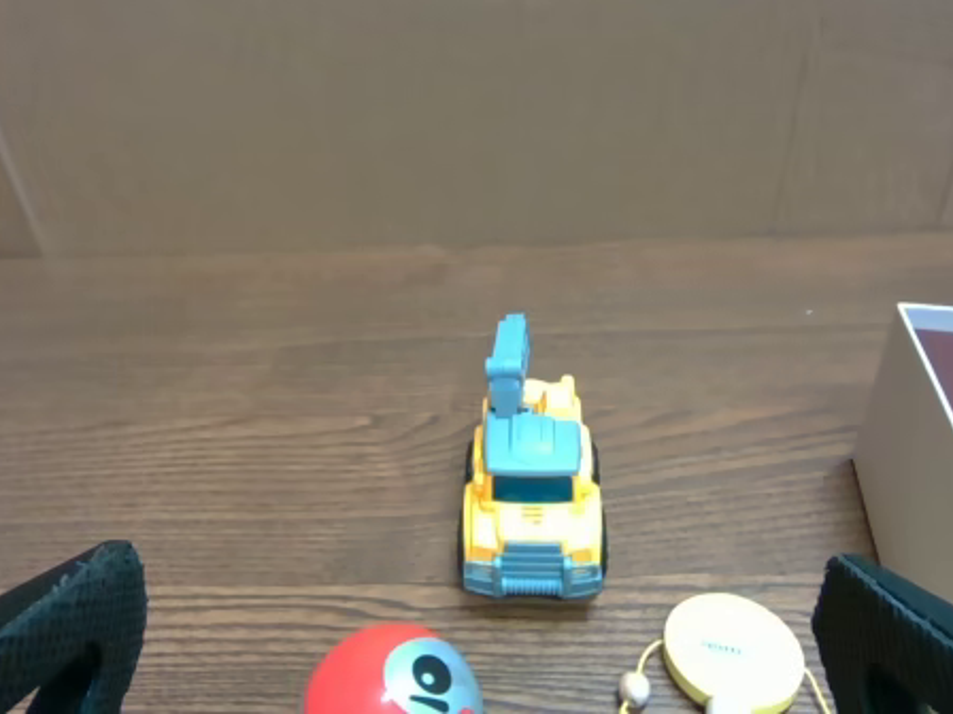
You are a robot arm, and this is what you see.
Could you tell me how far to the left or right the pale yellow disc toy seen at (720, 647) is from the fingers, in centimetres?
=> right: 9
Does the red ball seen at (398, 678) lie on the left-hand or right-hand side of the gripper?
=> left
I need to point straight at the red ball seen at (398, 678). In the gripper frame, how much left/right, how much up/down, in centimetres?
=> left: 3; down: 11
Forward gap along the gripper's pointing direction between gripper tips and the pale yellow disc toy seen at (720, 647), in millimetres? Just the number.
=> 111
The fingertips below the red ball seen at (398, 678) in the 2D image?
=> no
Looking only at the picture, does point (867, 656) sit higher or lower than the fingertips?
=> lower
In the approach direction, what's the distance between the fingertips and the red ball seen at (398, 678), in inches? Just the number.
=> 3
